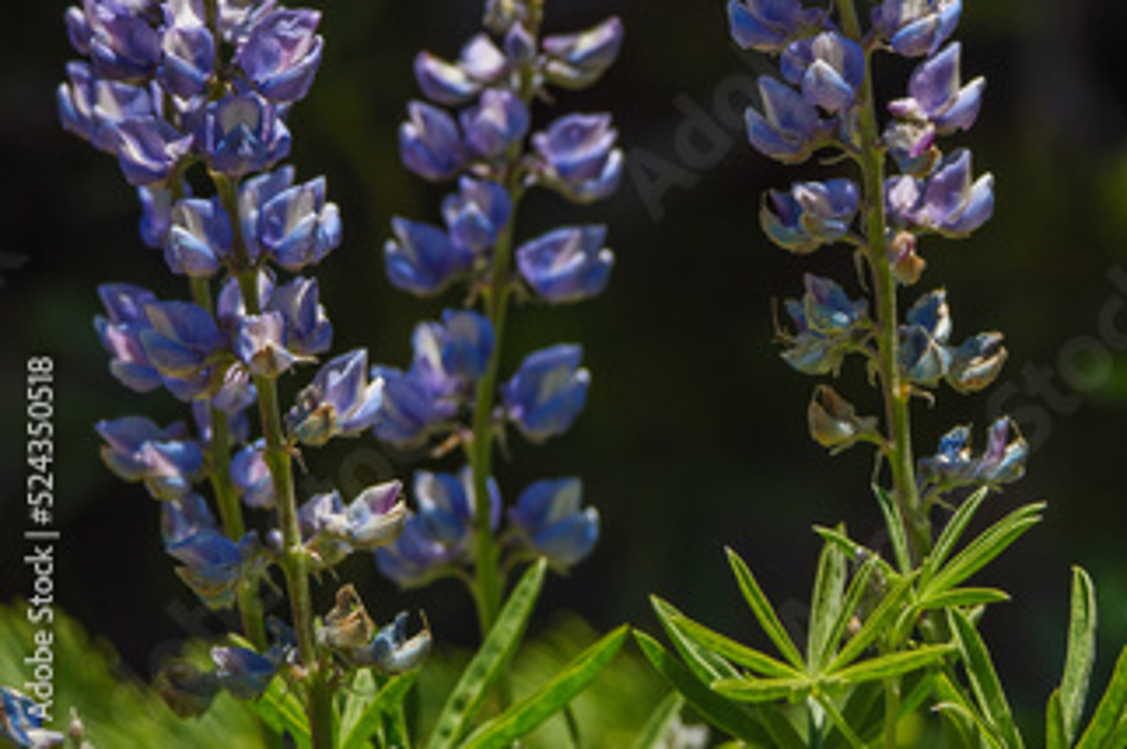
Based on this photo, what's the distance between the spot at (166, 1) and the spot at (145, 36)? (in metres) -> 0.007 m
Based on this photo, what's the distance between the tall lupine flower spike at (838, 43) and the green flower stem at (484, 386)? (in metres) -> 0.102 m
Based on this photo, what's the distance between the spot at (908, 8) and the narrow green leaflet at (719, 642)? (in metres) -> 0.106 m
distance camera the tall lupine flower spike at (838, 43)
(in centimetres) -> 54.2 cm
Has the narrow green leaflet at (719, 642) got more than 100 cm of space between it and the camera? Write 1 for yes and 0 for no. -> 0
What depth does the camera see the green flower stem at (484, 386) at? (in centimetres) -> 59.8 cm
